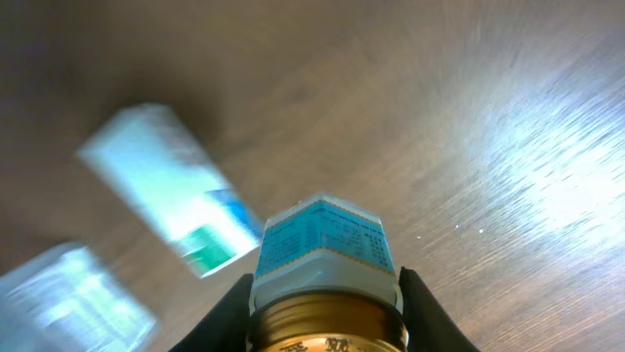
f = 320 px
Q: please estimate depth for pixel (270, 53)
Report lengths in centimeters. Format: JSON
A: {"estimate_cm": 20.7}
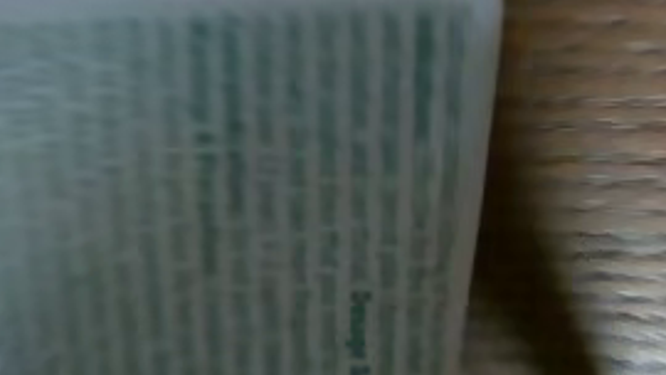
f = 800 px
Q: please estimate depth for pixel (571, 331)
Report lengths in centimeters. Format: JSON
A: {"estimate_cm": 9.5}
